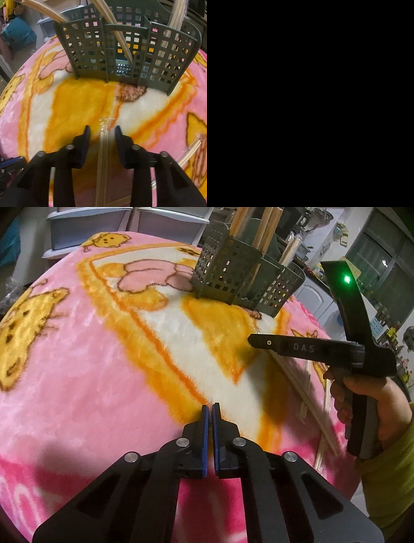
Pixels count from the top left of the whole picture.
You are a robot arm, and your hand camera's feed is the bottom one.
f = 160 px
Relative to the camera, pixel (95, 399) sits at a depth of 0.097m.
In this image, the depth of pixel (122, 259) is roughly 0.229m.
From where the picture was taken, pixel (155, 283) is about 0.211m away.
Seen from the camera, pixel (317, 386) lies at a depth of 0.222m.
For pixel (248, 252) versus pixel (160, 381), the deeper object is pixel (248, 252).
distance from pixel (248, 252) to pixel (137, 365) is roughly 0.203m
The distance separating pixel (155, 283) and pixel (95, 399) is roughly 0.193m.
